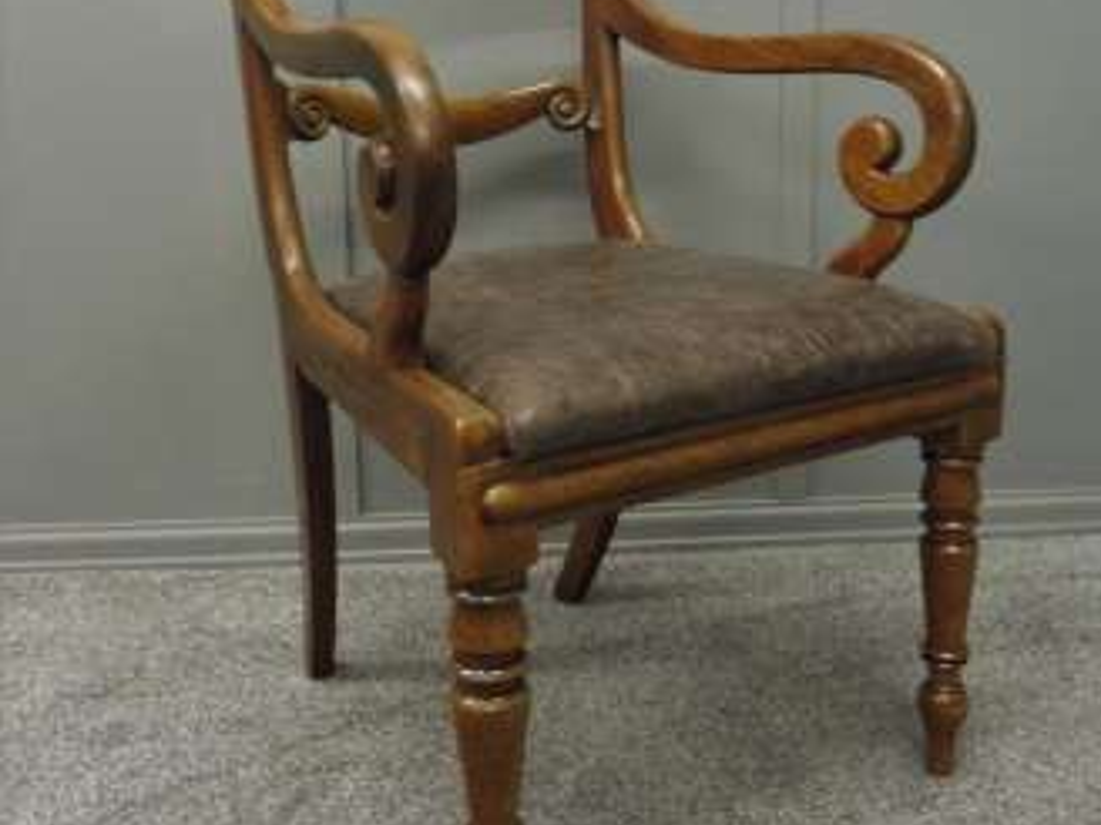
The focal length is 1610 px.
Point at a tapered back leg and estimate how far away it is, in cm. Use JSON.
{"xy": [313, 518], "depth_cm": 170.4}
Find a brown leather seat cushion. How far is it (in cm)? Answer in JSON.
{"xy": [662, 337], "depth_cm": 133.3}
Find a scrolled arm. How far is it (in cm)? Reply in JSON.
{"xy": [391, 145], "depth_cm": 120.2}
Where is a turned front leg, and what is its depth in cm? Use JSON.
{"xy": [491, 769], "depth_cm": 126.2}
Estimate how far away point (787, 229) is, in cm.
211.8
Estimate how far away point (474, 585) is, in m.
1.233
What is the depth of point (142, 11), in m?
1.985
